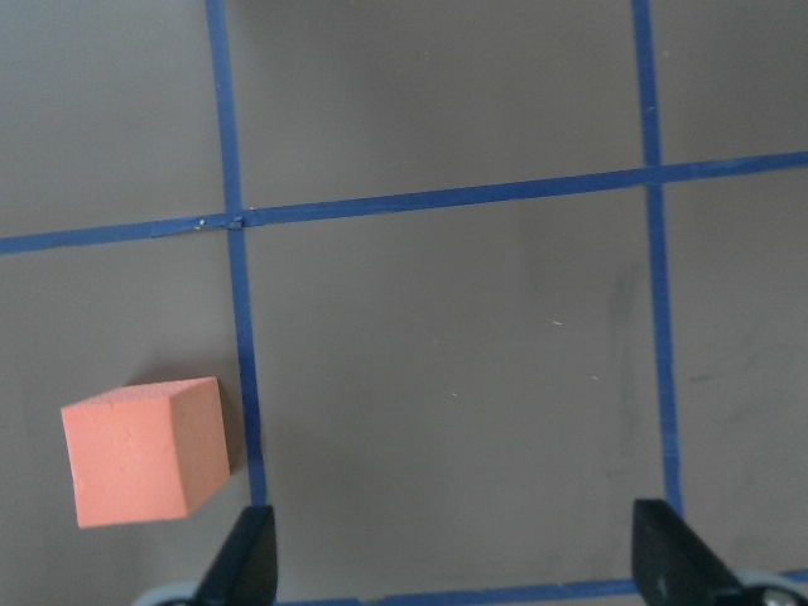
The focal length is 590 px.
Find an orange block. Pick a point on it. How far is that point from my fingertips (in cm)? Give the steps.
Where the fingertips would meet: at (450, 516), depth ≈ 16.0 cm
Orange block: at (147, 448), depth ≈ 29.0 cm
Forward = object depth − fingertip depth = 29.0 − 16.0 = 13.0 cm
Right of the fingertips ≈ -14.0 cm
Down from the fingertips ≈ 1.3 cm
Distance = √(forward² + right² + down²) = √(13.0² + (-14.0)² + 1.3²) = 19.1 cm
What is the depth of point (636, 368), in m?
0.336
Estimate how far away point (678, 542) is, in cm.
12.2
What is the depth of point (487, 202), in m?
0.336
